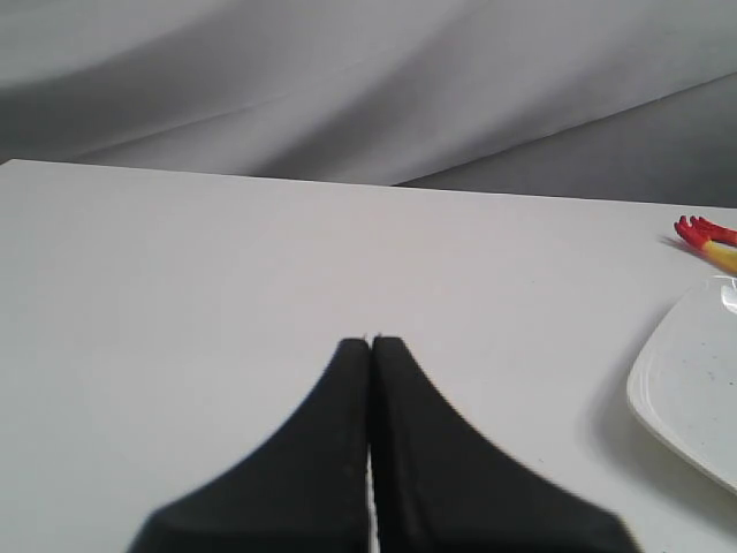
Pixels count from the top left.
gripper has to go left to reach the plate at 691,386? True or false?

false

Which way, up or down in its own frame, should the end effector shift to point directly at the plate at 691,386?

down

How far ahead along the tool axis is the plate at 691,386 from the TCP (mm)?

229

